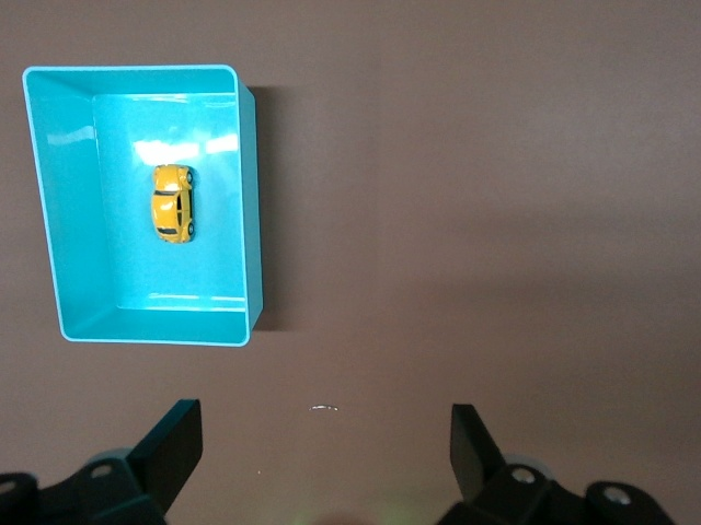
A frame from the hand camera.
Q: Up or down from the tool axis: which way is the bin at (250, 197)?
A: up
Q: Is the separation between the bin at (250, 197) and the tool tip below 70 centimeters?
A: yes
